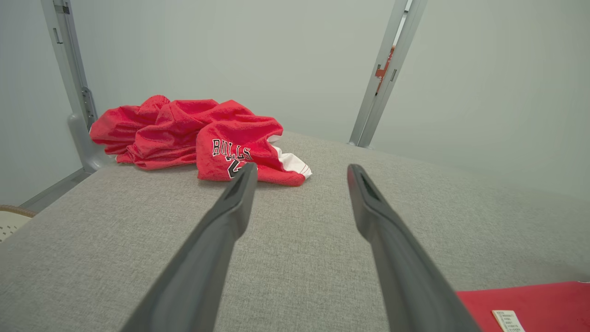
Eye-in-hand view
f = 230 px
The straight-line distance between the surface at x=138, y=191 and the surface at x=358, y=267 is 26.7 cm.
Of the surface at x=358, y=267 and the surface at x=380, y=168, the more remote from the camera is the surface at x=380, y=168.
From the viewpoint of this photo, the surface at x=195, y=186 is 28.4 cm away.
